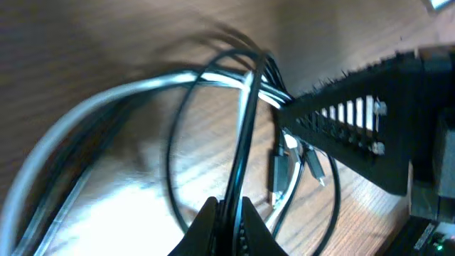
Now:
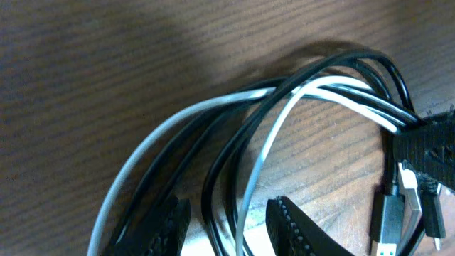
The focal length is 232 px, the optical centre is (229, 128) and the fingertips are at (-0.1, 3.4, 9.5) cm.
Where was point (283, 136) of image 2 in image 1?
[192, 113]
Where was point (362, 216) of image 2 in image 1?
[261, 174]
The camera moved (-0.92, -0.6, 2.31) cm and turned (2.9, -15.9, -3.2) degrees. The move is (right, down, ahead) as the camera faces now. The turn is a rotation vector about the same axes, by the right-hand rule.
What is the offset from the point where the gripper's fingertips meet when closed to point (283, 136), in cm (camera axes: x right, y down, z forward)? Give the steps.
Match in image 1: (192, 113)
Lens distortion: small
Corrected for the turn = (192, 113) rotated by (-2.9, 15.9, 3.2) degrees = (257, 125)
Parallax in x = 257 - 283 = -26 px
Pixels from centre = 257 - 229 = 28 px
Depth = (focal length * move right - pixels from centre * move ahead) / parallax = (232 * (-0.92) - 28 * 2.31) / (-26) = (-213.44 - 64.68) / (-26) = -278.12 / (-26) = 10.7 cm
Right of the camera = (x - centre x) * depth / focal length = (283 - 229) * 10.7 / 232 = 2.5 cm
Down from the camera = (y - centre y) * depth / focal length = (136 - 128) * 10.7 / 232 = 0.4 cm
From the fingertips = (right, down, depth) - fingertips = (2.5, 0.4, 10.7) - (-0.1, 3.4, 9.5) = (2.6, -3.0, 1.2) cm
If I closed now, would that point be between the fingertips? no
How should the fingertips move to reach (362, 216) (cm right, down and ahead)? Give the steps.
Match in image 1: (261, 174)
Lens distortion: small
Corrected for the turn = (261, 174) rotated by (-2.9, 15.9, 3.2) degrees = (329, 194)
Parallax in x = 329 - 362 = -33 px
Pixels from centre = 329 - 229 = 100 px
Depth = (focal length * move right - pixels from centre * move ahead) / parallax = (232 * (-0.92) - 100 * 2.31) / (-33) = (-213.44 - 231) / (-33) = -444.44 / (-33) = 13.5 cm
Right of the camera: about 7.9 cm
Down from the camera: about 5.2 cm
From the fingertips = (right, down, depth) - fingertips = (7.9, 5.2, 13.5) - (-0.1, 3.4, 9.5) = (8.0, 1.8, 4.0) cm
If I closed now, would that point be between the fingertips? no
